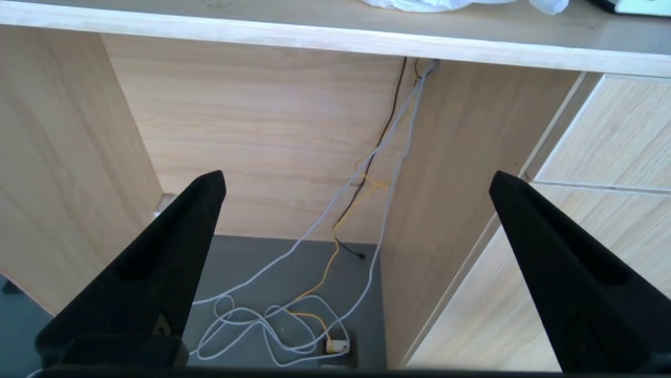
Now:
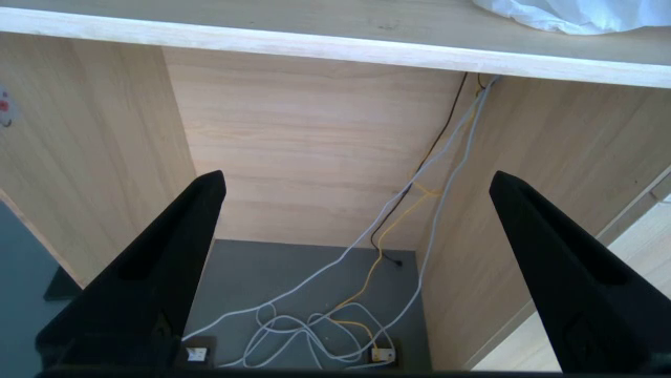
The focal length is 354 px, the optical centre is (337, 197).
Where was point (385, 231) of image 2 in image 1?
[346, 224]
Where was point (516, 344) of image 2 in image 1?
[444, 333]
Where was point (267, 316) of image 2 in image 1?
[225, 308]
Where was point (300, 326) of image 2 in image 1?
[256, 317]
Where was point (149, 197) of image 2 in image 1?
[89, 187]
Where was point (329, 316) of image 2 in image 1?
[287, 308]
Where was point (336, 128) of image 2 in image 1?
[283, 120]
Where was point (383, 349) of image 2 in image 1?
[337, 340]
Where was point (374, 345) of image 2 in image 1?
[328, 337]
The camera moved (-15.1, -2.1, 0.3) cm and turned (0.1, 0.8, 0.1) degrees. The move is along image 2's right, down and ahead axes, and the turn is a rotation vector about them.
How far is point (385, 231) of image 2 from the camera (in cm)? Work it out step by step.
Same point in image 1: (346, 224)
Lens distortion: small
Corrected for the turn = (346, 224) rotated by (-0.1, -0.8, -0.1) degrees = (341, 225)
Disparity in x = 341 − 385 = -44 px
Pixels from centre = 341 − 337 = 4 px
Depth = (focal length × move right − pixels from centre × move ahead) / disparity = (354 × (-15.1) − 4 × 0.3) / (-44) = (-5345.4 − 1.2) / (-44) = -5346.6 / (-44) = 121.5 cm
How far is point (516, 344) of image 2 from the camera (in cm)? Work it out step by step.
Same point in image 1: (444, 333)
Lens distortion: small
Corrected for the turn = (444, 333) rotated by (-0.1, -0.8, -0.1) degrees = (439, 333)
Disparity in x = 439 − 516 = -77 px
Pixels from centre = 439 − 337 = 102 px
Depth = (focal length × move right − pixels from centre × move ahead) / disparity = (354 × (-15.1) − 102 × 0.3) / (-77) = (-5345.4 − 30.6) / (-77) = -5376 / (-77) = 69.8 cm
